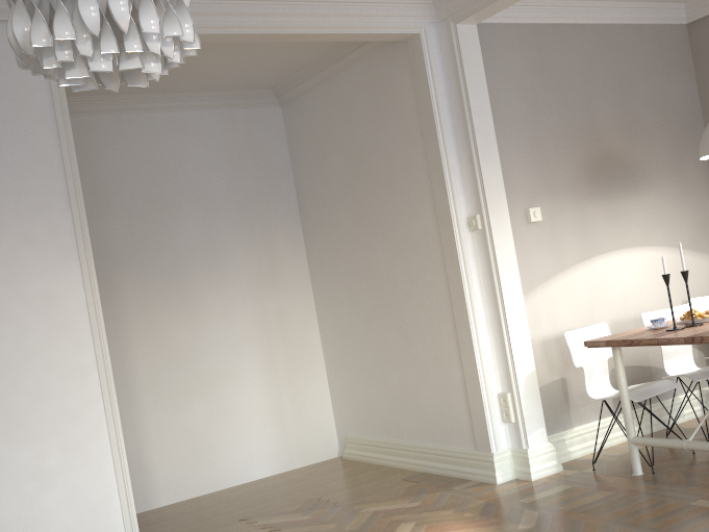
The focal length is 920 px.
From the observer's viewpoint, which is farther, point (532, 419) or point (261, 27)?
point (532, 419)

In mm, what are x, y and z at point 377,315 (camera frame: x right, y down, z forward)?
(155, 335, 6188)

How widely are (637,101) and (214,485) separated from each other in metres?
3.91

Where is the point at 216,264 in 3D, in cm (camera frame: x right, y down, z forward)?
(-98, -1, 666)

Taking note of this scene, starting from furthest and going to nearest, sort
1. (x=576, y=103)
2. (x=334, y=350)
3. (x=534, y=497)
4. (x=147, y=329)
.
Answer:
(x=334, y=350), (x=147, y=329), (x=576, y=103), (x=534, y=497)

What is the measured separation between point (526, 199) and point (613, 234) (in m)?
0.73

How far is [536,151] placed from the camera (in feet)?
18.4

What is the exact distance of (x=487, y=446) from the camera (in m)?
5.26

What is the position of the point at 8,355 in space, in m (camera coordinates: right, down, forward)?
(-1.49, 0.39, 4.10)

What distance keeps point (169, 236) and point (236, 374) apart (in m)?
1.08

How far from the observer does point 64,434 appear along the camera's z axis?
417cm

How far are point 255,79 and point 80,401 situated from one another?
305cm

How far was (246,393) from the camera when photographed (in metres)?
6.67

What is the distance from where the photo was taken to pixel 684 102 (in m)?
6.28

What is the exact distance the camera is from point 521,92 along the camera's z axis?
18.3 ft

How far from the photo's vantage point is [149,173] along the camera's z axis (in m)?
6.51

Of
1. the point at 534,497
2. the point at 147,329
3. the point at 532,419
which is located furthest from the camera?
the point at 147,329

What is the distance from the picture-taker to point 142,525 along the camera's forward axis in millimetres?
5855

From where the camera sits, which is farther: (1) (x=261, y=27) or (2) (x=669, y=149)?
(2) (x=669, y=149)

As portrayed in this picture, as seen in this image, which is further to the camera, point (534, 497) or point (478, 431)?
point (478, 431)

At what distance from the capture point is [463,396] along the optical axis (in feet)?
17.8

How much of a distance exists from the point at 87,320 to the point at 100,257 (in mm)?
2104

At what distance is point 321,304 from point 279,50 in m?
1.96
